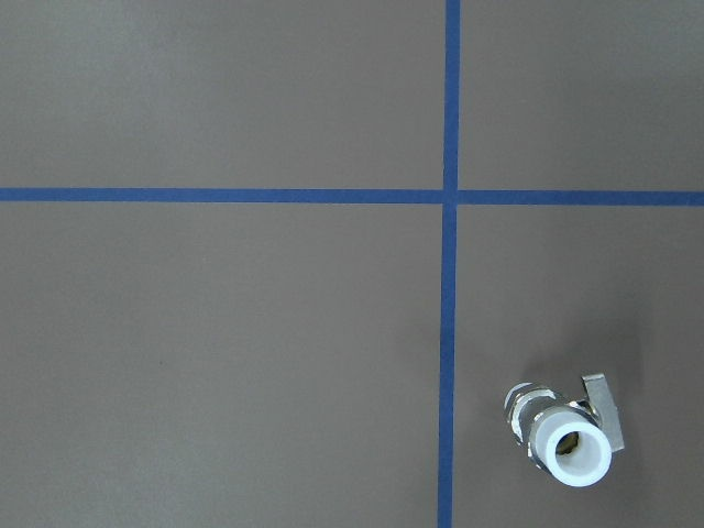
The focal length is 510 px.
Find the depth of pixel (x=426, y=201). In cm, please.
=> About 36.3 centimetres
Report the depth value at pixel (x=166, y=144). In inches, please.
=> About 14.9 inches
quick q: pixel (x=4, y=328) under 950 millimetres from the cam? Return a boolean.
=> True
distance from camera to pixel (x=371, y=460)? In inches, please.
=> About 14.4 inches
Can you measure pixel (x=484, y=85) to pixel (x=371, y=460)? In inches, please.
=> About 11.0 inches
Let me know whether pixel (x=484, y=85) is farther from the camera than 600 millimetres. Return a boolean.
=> False
